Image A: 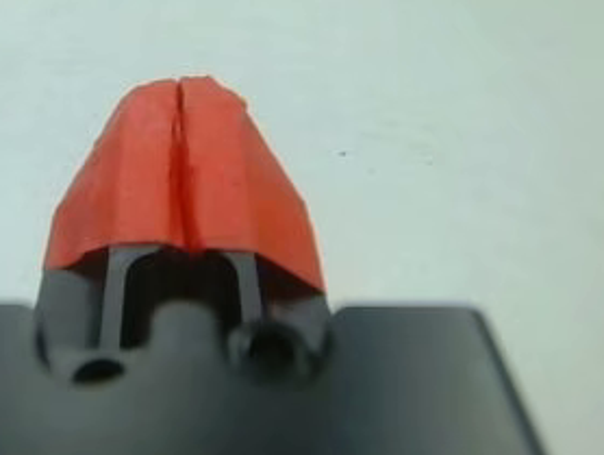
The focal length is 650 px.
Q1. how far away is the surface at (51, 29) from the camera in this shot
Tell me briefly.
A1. Looks like 29.6 centimeters.

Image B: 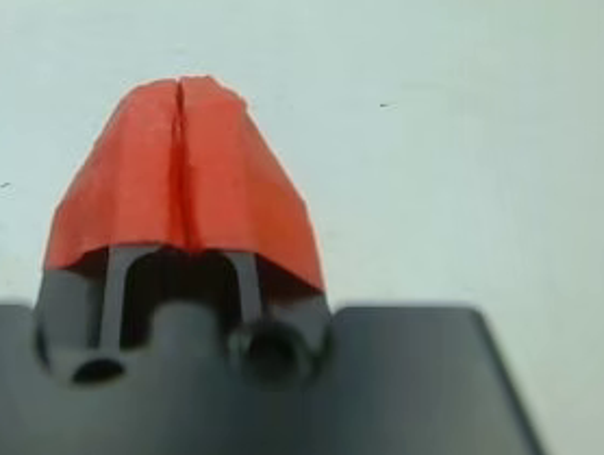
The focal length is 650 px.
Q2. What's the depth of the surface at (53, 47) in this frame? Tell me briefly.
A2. Looks like 24.9 centimeters.

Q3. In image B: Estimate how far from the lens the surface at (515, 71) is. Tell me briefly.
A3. 30.2 centimeters from the camera.

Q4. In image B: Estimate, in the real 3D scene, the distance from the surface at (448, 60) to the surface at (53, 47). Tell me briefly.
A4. Straight line: 17.3 centimeters.

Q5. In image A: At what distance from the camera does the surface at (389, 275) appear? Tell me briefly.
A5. It's 23.2 centimeters away.

